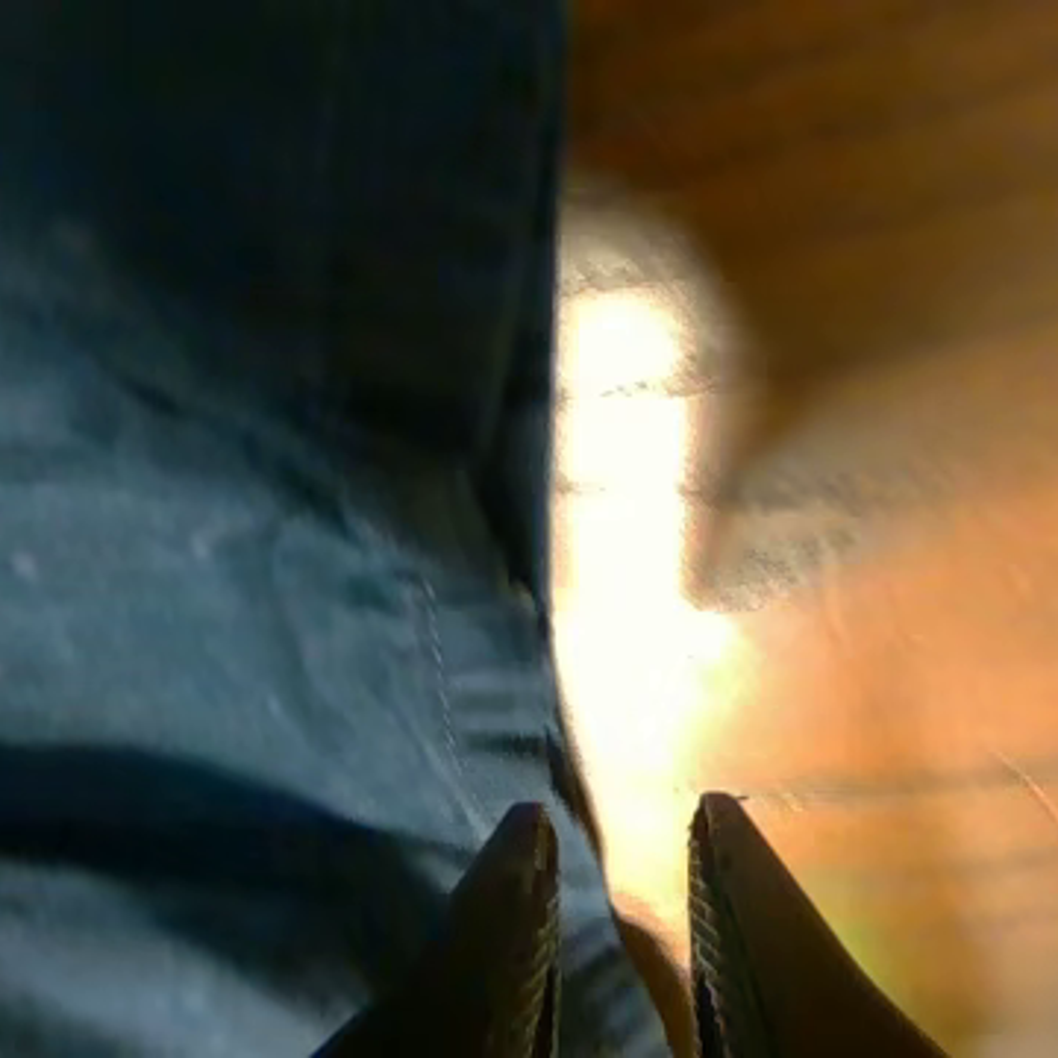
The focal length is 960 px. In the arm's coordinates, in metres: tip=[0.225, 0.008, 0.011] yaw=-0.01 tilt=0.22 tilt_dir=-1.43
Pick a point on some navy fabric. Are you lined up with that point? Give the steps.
Navy fabric: at (127, 730)
Spot straight below the gripper: (610, 686)
Error right in the picture ≈ -0.059 m
Error up in the picture ≈ -0.004 m
Picture right, in the arm's axes = (cos(yaw), sin(yaw)) = (cos(-0.01), sin(-0.01)) = (1.000, -0.010)
Picture up, in the arm's axes = (-sin(yaw), cos(yaw)) = (0.010, 1.000)
Move = error right · picture right + error up · picture up = -0.059 · (1.000, -0.010) + (-0.004) · (0.010, 1.000) = (-0.059, -0.003) m
New position = tip + move = (0.225, 0.008) + (-0.059, -0.003) = (0.166, 0.005) m
Length of the move = √((-0.059)² + (-0.003)²) = 0.059 m
Lined up (within 0.02 m)? 0.059 ≥ 0.02, so no
